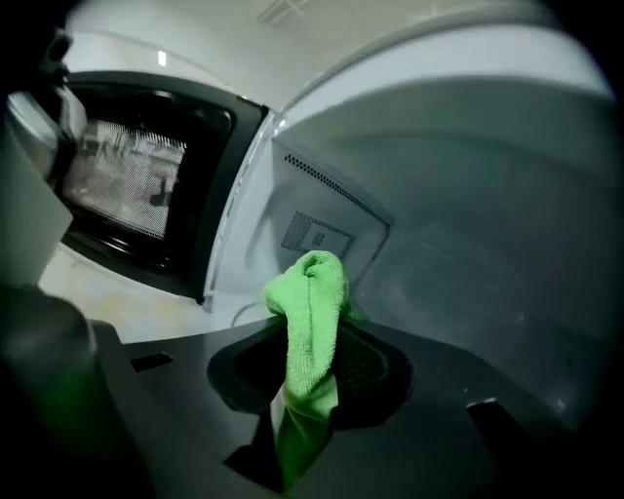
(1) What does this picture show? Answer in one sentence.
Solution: A gripper is holding a green cloth at the opening of a microwave with its door open.
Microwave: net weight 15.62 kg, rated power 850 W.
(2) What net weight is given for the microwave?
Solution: 15.62 kg
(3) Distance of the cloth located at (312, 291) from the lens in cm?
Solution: 9.9
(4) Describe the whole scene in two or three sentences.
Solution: A wide-angle, wrist-level view looks into the pale interior of a microwave, whose dark door with a mesh window stands open on the left. A dark gripper at the bottom of the picture holds a bunched green cloth in front of the cavity. The corners of the picture are black from the lens.
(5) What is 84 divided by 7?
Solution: 12
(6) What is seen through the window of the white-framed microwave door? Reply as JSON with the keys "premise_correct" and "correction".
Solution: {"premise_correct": false, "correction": "The frame of the microwave door is black, not white; its window has a mesh screen with blurry reflections on it."}
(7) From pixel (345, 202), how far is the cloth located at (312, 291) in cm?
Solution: 13.1
